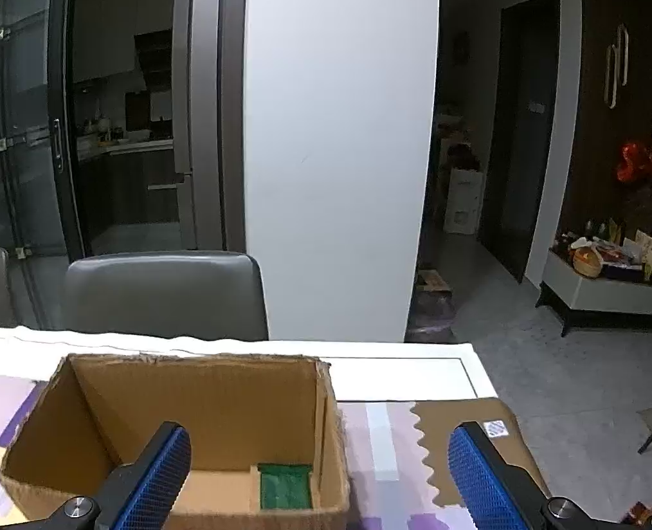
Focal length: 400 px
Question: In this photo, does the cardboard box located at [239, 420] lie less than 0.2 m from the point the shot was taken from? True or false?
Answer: False

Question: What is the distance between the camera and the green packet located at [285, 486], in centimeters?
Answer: 32.7

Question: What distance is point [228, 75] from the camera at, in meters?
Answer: 1.129

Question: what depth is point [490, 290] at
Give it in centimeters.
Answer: 248.4

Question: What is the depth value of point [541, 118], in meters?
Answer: 2.329

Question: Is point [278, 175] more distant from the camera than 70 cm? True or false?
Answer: True

